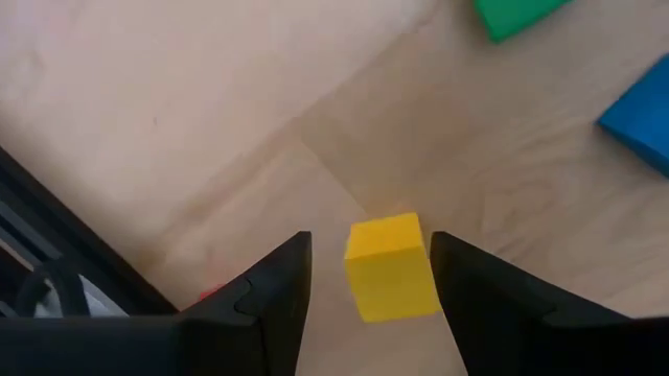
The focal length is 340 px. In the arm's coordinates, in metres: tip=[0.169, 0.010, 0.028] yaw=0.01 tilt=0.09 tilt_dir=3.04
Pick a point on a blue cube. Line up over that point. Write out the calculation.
Blue cube: at (635, 120)
Going straight down, the gripper lands at: (369, 205)
Gap right in the image ≈ 0.087 m
Gap up in the image ≈ 0.039 m
Image right, in the arm's axes = (cos(yaw), sin(yaw)) = (cos(0.01), sin(0.01)) = (1.000, 0.010)
Image up, in the arm's axes = (-sin(yaw), cos(yaw)) = (-0.010, 1.000)
Move = gap right * image right + gap up * image up = 0.087 * (1.000, 0.010) + 0.039 * (-0.010, 1.000) = (0.087, 0.040) m
Goal = tip + move = (0.169, 0.010) + (0.087, 0.040) = (0.256, 0.050) m
Length of the move = sqrt(0.087^2 + 0.040^2) = 0.096 m
Lined up before moving (within 0.02 m)? 0.096 >= 0.02, so no
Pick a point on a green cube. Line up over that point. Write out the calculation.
Green cube: at (509, 16)
Going straight down, the gripper lands at: (369, 205)
Gap right in the image ≈ 0.040 m
Gap up in the image ≈ 0.070 m
Image right, in the arm's axes = (cos(yaw), sin(yaw)) = (cos(0.01), sin(0.01)) = (1.000, 0.010)
Image up, in the arm's axes = (-sin(yaw), cos(yaw)) = (-0.010, 1.000)
Move = gap right * image right + gap up * image up = 0.040 * (1.000, 0.010) + 0.070 * (-0.010, 1.000) = (0.039, 0.070) m
Goal = tip + move = (0.169, 0.010) + (0.039, 0.070) = (0.208, 0.080) m
Length of the move = sqrt(0.039^2 + 0.070^2) = 0.080 m
Lined up before moving (within 0.02 m)? 0.080 >= 0.02, so no
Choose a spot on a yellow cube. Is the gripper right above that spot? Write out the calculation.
Yellow cube: at (389, 272)
Going straight down, the gripper lands at: (369, 205)
Gap right in the image ≈ 0.008 m
Gap up in the image ≈ -0.012 m
Image right, in the arm's axes = (cos(yaw), sin(yaw)) = (cos(0.01), sin(0.01)) = (1.000, 0.010)
Image up, in the arm's axes = (-sin(yaw), cos(yaw)) = (-0.010, 1.000)
Move = gap right * image right + gap up * image up = 0.008 * (1.000, 0.010) + (-0.012) * (-0.010, 1.000) = (0.008, -0.012) m
Goal = tip + move = (0.169, 0.010) + (0.008, -0.012) = (0.177, -0.002) m
Length of the move = sqrt(0.008^2 + (-0.012)^2) = 0.014 m
Lined up (within 0.02 m)? 0.014 < 0.02, so yes
